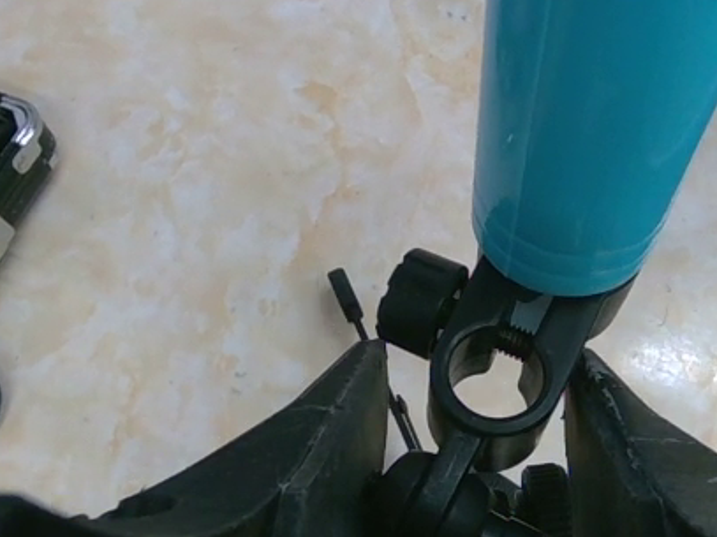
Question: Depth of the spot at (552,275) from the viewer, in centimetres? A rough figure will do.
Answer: 12 cm.

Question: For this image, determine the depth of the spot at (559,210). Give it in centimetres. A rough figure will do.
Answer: 11 cm.

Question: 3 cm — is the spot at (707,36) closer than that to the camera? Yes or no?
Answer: No.

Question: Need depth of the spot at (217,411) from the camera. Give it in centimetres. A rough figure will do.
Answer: 32 cm.

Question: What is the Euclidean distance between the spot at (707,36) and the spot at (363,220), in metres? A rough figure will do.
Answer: 0.27 m.

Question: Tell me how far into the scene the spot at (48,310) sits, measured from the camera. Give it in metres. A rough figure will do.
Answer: 0.34 m.

